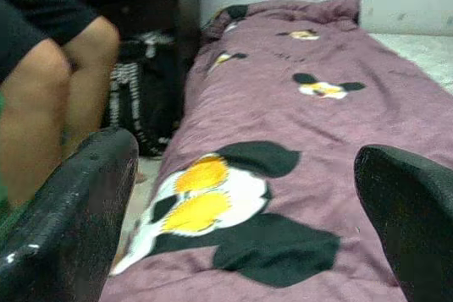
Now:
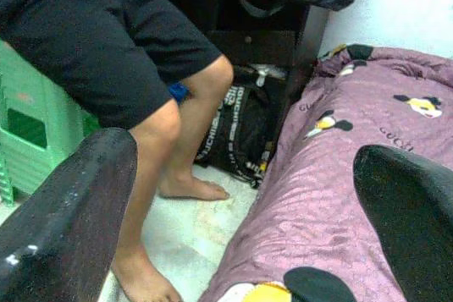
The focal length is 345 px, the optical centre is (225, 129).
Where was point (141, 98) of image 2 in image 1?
[10, 43]
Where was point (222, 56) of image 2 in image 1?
[100, 16]
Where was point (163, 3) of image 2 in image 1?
out of view
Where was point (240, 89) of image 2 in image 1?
[132, 64]
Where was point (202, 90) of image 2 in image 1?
[87, 57]
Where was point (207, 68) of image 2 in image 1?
[86, 29]
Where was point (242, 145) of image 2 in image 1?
[149, 122]
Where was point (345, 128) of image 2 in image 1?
[241, 56]
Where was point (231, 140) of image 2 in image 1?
[136, 119]
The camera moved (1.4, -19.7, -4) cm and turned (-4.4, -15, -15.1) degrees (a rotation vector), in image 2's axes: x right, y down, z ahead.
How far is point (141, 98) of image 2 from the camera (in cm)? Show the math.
In image 1: (10, 43)
Lens distortion: small
With the camera's turn undone = (10, 43) rotated by (4.4, 15, 15.1) degrees = (145, -13)
Shift in y = -13 - 98 = -111 px
Pixels from centre = -13 - 129 = -142 px
Depth = (focal length * move down - pixels from centre * move ahead) / shift = (345 * (-19.7) - (-142) * (-4)) / (-111) = (-6796.5 - 568) / (-111) = -7364.5 / (-111) = 66.3 cm
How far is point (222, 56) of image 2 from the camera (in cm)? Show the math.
In image 1: (100, 16)
Lens distortion: small
With the camera's turn undone = (100, 16) rotated by (4.4, 15, 15.1) degrees = (228, -25)
Shift in y = -25 - 56 = -81 px
Pixels from centre = -25 - 129 = -154 px
Depth = (focal length * move down - pixels from centre * move ahead) / shift = (345 * (-19.7) - (-154) * (-4)) / (-81) = (-6796.5 - 616) / (-81) = -7412.5 / (-81) = 91.5 cm
